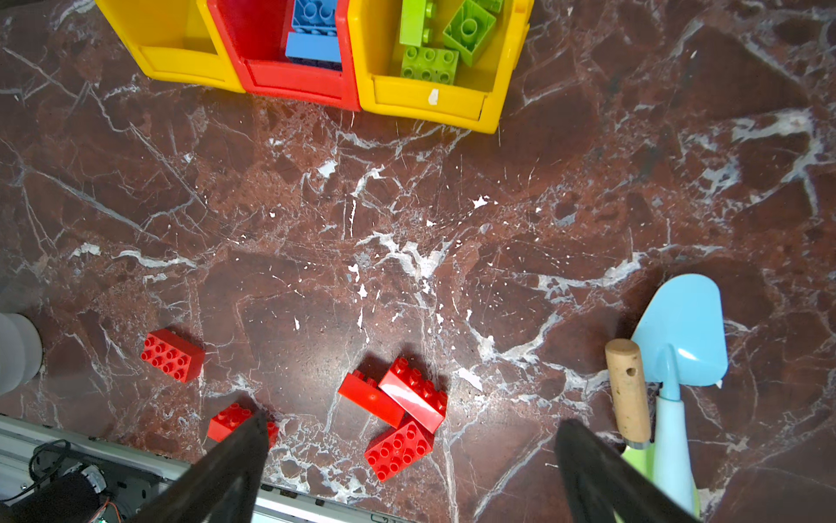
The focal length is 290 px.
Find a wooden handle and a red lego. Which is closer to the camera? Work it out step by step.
Wooden handle: at (622, 351), depth ≈ 22.5 cm
Red lego: at (413, 391), depth ≈ 26.5 cm
Comparison: 22.5 < 26.5
Closer to the camera: wooden handle
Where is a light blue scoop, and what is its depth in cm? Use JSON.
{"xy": [680, 334], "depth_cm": 23.8}
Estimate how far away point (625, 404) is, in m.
0.23
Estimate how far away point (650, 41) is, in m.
0.24
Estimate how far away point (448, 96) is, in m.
0.23
